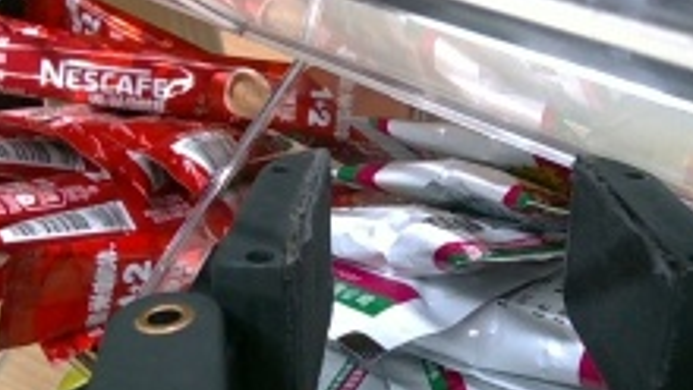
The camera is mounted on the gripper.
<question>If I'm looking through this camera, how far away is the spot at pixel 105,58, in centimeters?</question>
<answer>21.4 cm.</answer>
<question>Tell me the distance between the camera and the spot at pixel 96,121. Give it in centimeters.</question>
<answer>18.1 cm.</answer>
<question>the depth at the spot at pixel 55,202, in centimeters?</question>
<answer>18.0 cm.</answer>
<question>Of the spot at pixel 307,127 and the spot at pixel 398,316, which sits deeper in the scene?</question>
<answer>The spot at pixel 307,127.</answer>
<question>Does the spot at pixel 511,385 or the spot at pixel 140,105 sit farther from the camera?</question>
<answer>The spot at pixel 140,105.</answer>
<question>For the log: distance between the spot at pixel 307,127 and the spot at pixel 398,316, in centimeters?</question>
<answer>9.2 cm.</answer>
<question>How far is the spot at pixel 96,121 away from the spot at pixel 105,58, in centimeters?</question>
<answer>4.2 cm.</answer>
